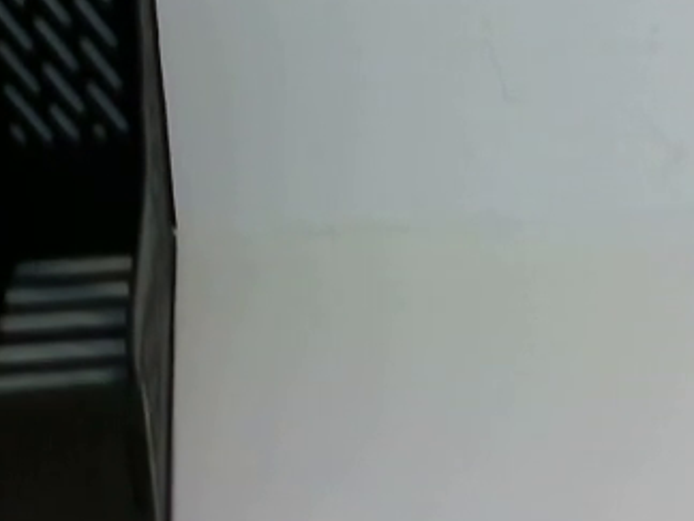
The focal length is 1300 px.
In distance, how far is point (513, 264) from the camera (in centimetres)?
59.4

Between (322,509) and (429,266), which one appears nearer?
(322,509)

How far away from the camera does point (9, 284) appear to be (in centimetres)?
59.2

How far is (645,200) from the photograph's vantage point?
63.5 cm

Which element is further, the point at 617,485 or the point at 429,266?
the point at 429,266

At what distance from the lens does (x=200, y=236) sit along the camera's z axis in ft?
2.021

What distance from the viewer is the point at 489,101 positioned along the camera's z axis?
59.9 centimetres

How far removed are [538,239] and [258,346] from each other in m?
0.156

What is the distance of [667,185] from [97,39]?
27.8cm

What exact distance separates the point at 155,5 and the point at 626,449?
255mm

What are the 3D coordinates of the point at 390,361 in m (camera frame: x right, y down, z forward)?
(0.018, 0.041, 0.524)

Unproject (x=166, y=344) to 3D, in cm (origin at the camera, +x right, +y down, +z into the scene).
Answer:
(-7.0, 3.2, 49.6)

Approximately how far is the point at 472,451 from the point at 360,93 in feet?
0.626

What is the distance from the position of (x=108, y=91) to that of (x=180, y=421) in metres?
0.165

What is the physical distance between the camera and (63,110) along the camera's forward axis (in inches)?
22.57

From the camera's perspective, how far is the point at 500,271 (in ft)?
1.930

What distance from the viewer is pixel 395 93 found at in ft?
1.939

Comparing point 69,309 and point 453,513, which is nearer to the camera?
point 453,513

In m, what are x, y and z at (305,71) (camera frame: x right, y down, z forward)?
(-0.019, -0.084, 0.580)

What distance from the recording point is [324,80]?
1.913 ft

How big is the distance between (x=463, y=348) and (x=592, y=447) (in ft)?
0.256
